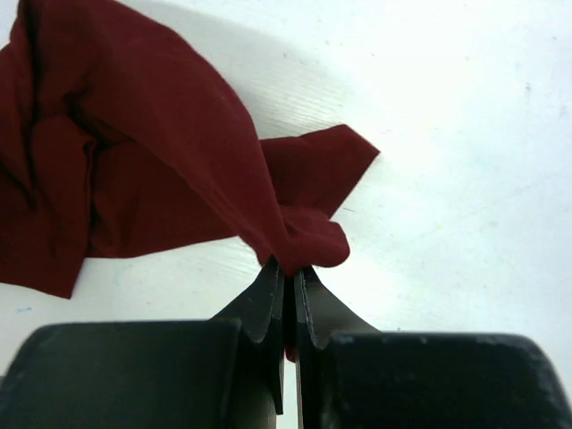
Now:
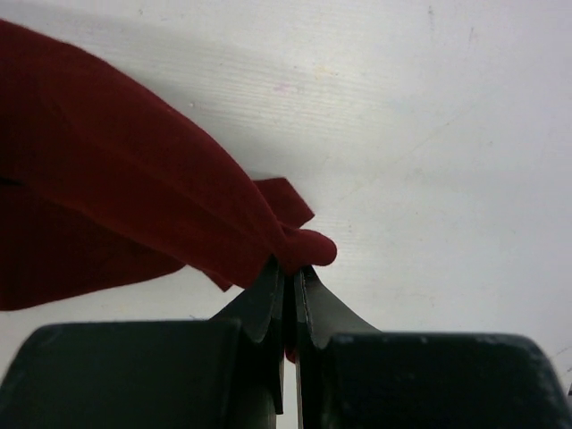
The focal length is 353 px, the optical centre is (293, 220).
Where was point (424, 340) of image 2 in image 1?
on the gripper
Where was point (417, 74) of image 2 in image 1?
[507, 139]
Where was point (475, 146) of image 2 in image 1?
[550, 210]
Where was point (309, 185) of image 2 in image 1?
[394, 219]
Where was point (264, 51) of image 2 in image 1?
[378, 100]
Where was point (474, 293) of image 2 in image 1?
hidden
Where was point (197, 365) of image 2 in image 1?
on the gripper
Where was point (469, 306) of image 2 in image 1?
hidden
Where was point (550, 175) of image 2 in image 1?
out of view
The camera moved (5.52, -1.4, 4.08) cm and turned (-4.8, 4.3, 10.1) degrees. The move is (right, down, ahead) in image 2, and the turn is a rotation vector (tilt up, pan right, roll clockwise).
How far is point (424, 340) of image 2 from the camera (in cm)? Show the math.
In image 1: it moves with the camera, so can't triangulate
Depth ≈ 3.3 cm
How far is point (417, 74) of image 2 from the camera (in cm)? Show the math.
In image 1: (507, 139)
Lens distortion: small
Without the rotation = (507, 139) rotated by (4.8, -4.3, -10.1) degrees = (458, 77)
Disparity in x = 458 − 417 = 41 px
Pixels from centre = 458 − 293 = 165 px
Depth = (focal length × move right − pixels from centre × move ahead) / disparity = (353 × 5.52 − 165 × 4.08) / 41 = (1948.56 − 673.2) / 41 = 1275.36 / 41 = 31.1 cm
